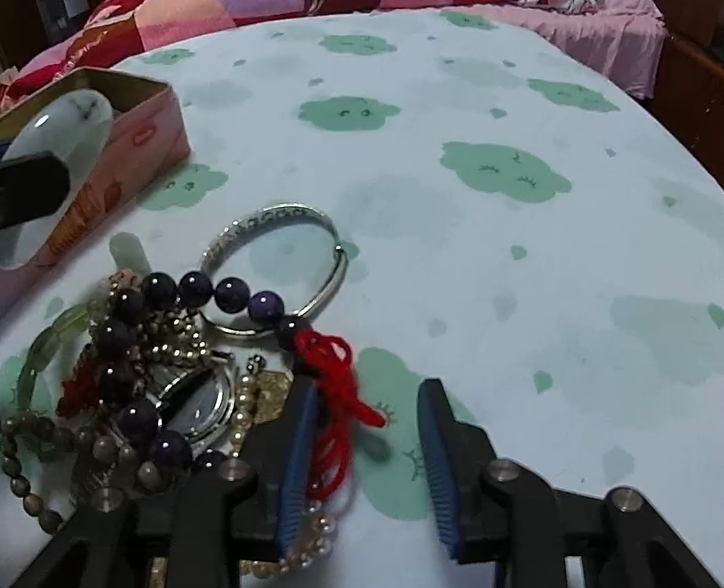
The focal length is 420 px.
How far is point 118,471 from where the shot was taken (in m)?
0.108

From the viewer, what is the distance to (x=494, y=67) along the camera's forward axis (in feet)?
0.937

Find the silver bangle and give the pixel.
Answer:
[276,269]

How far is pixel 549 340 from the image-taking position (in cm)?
14.8

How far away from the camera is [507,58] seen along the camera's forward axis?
29.6 centimetres

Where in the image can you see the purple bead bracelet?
(196, 287)

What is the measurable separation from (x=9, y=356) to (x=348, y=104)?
0.821 feet

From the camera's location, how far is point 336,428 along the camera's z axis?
4.88 inches

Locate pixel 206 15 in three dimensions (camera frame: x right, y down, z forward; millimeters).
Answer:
(-334, -598, 718)

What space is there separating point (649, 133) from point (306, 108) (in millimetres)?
240

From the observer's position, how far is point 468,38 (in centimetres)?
32.1

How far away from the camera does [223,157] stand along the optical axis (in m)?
0.232

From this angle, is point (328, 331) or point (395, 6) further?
point (395, 6)

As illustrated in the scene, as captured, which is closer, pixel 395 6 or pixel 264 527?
pixel 264 527

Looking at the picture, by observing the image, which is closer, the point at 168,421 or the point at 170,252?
the point at 168,421

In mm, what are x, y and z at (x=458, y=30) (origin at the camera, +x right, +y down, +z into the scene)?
(92, -246, 333)

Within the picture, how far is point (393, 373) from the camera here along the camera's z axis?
145 millimetres

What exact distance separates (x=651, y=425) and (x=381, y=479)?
9.7cm

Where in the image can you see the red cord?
(335, 400)

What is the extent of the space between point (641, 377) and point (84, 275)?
25.3 centimetres
